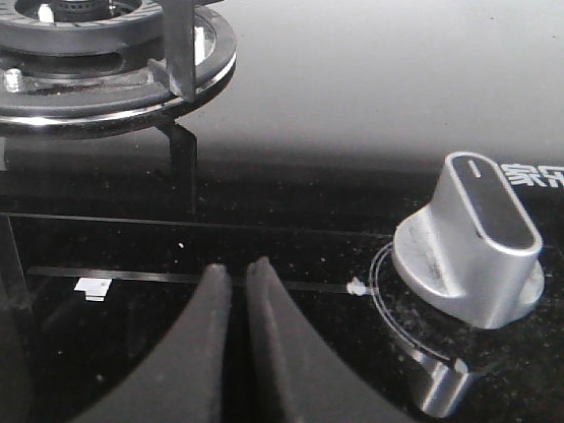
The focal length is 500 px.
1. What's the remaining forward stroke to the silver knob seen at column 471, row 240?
Approx. 2.2 cm.
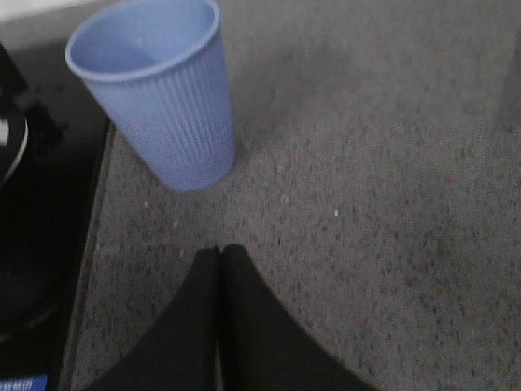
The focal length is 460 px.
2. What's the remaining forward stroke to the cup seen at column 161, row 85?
Approx. 11.0 cm.
